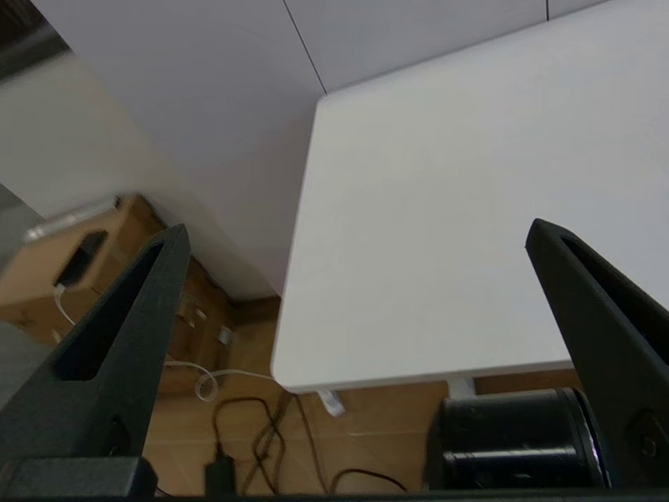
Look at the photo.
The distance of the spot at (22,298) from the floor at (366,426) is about 96.7 cm.
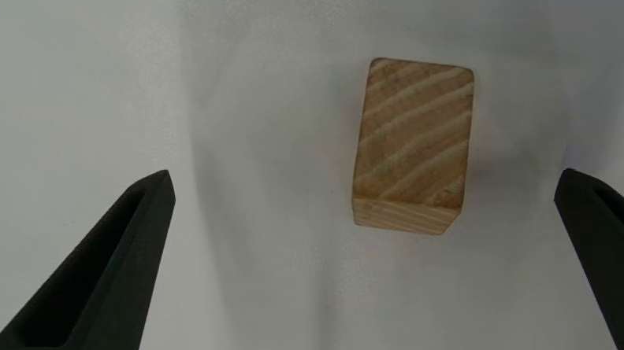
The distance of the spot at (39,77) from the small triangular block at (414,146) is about 10.6 cm.
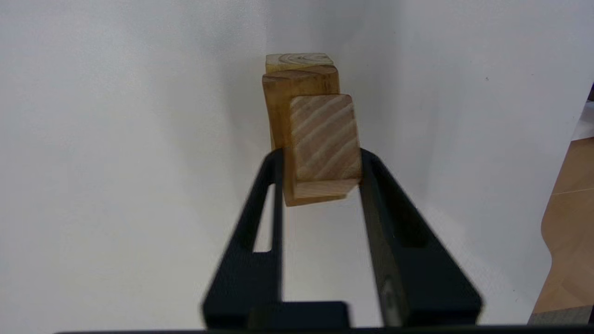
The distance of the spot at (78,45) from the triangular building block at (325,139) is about 12.7 cm.
